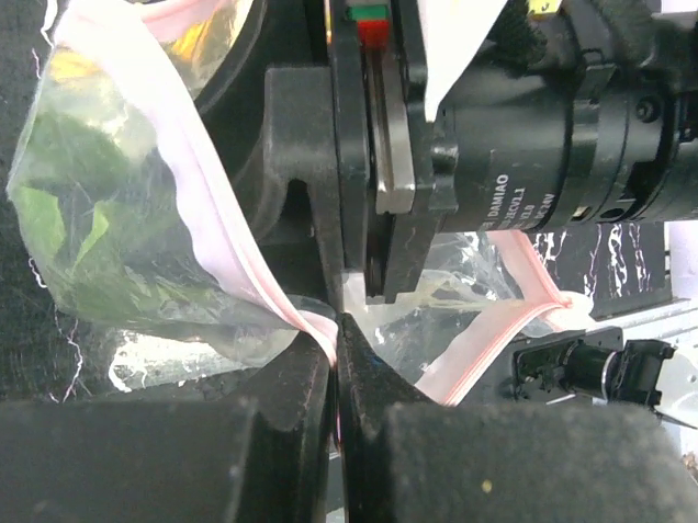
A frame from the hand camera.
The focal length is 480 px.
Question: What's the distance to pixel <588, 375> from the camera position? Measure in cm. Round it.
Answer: 56

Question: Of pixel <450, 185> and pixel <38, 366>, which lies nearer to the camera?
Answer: pixel <450, 185>

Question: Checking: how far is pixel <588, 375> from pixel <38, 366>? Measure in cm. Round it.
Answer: 55

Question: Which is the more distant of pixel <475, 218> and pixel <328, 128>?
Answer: pixel <475, 218>

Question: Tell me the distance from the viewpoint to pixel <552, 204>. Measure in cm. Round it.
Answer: 12

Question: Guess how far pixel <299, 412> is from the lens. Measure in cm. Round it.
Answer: 7

